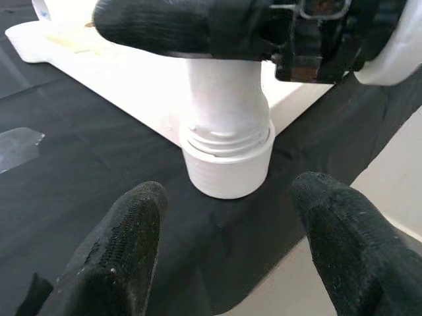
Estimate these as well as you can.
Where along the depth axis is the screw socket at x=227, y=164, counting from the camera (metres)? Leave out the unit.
0.147
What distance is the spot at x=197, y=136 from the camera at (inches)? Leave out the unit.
5.8
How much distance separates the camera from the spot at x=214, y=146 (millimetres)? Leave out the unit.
145
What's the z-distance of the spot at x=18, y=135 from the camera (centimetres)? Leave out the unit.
23.4
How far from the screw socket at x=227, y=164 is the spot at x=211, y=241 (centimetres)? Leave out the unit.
5.1
